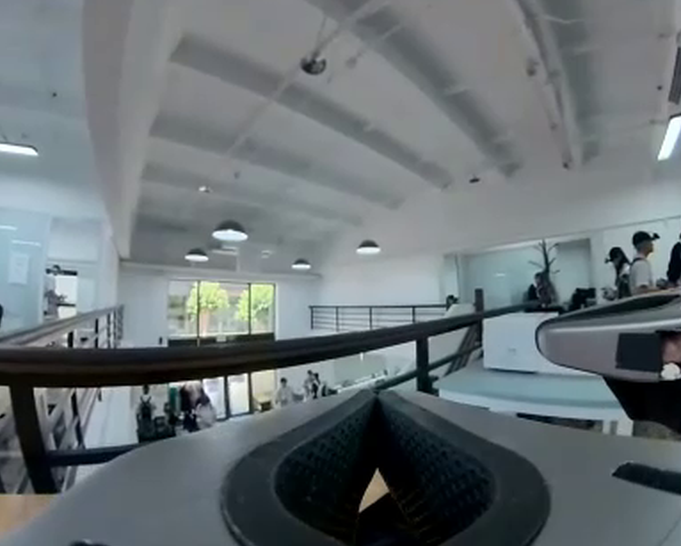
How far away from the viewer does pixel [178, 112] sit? Around 336.7 cm.
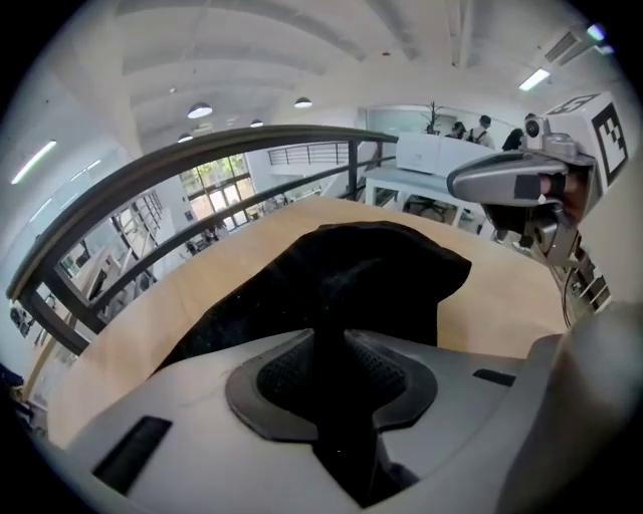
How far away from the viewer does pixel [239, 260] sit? Around 27.8 cm.
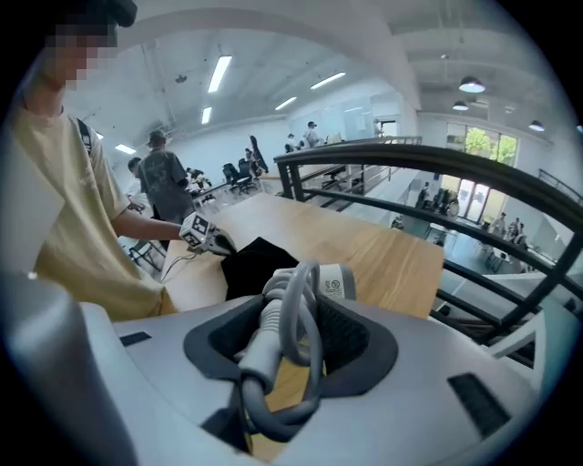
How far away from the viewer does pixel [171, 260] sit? Around 55.5 cm.
